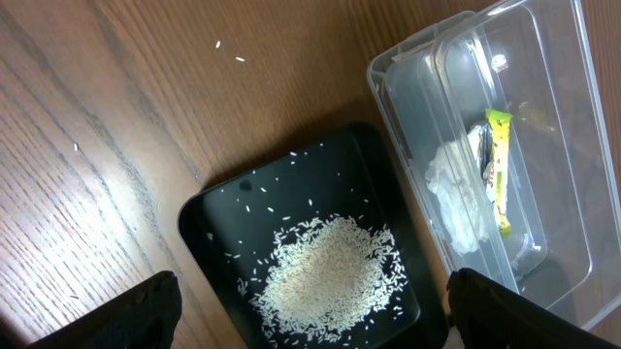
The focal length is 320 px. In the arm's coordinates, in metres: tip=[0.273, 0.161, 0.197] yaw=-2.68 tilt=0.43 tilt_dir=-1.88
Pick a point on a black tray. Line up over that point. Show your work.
Black tray: at (340, 174)
Spot straight below the gripper: (243, 178)
Offset right in the image ≈ 0.096 m
Offset up in the image ≈ -0.001 m
Image right, in the arm's axes = (cos(yaw), sin(yaw)) = (cos(-2.68), sin(-2.68)) = (-0.895, -0.445)
Image up, in the arm's axes = (-sin(yaw), cos(yaw)) = (0.445, -0.895)
Move = offset right × image right + offset up × image up = 0.096 × (-0.895, -0.445) + (-0.001) × (0.445, -0.895) = (-0.086, -0.042) m
New position = tip + move = (0.273, 0.161) + (-0.086, -0.042) = (0.187, 0.119) m
Length of the move = √((-0.086)² + (-0.042)²) = 0.096 m
Lined up before moving (within 0.02 m)? 0.096 ≥ 0.02, so no
